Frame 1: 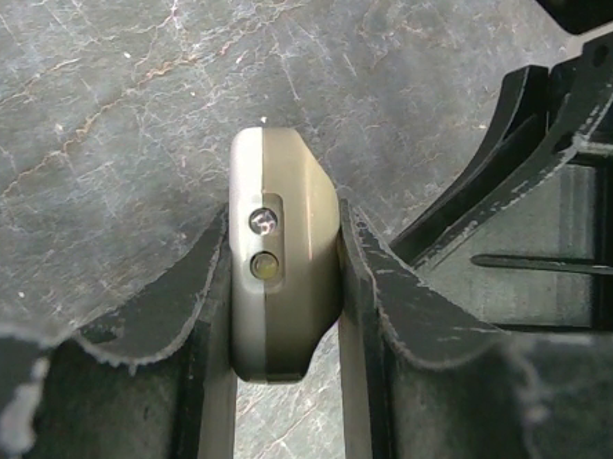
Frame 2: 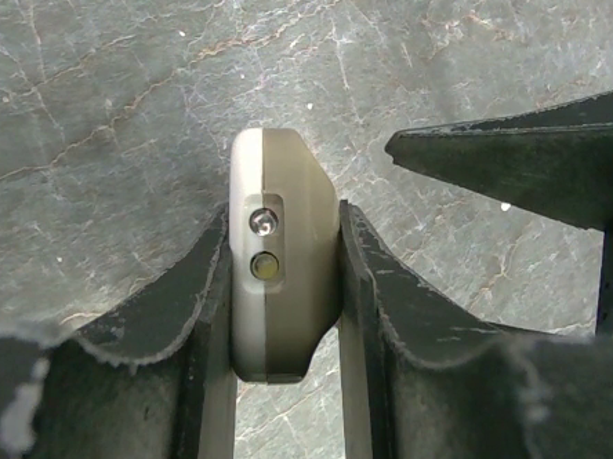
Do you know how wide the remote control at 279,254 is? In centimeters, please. 2.0
